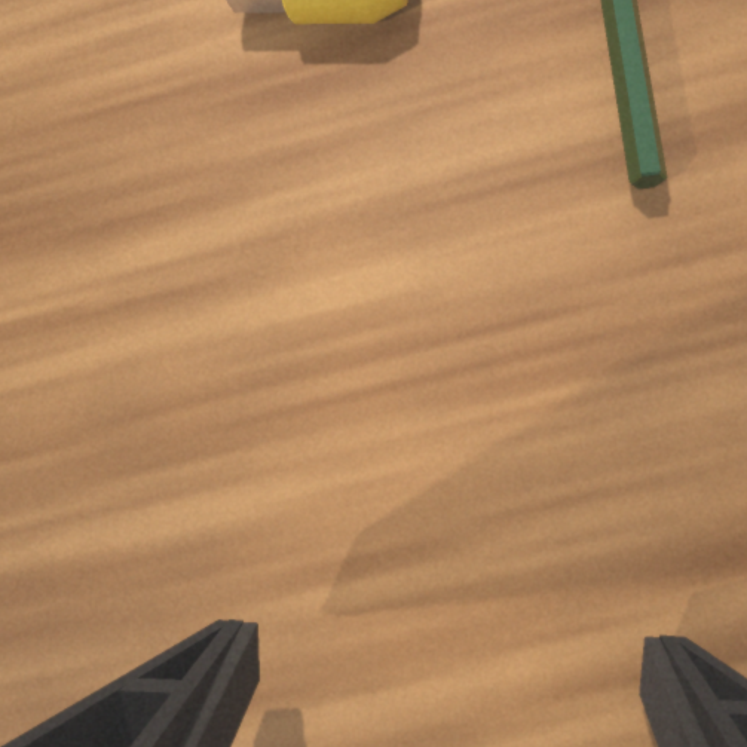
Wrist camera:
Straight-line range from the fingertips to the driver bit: 9.8 cm.
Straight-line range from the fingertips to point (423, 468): 2.8 cm.
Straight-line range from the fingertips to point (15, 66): 14.2 cm.
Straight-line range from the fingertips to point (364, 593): 1.8 cm.
